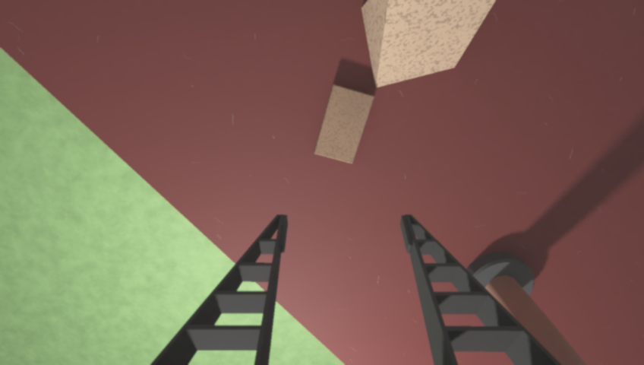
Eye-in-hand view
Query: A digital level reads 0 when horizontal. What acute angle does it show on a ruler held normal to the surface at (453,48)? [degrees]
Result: About 30 degrees.
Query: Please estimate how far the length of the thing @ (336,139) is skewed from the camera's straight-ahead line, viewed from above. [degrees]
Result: About 19 degrees.
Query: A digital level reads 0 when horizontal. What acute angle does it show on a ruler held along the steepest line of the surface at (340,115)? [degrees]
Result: About 0 degrees.
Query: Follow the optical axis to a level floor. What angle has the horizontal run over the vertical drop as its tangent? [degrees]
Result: About 21 degrees.
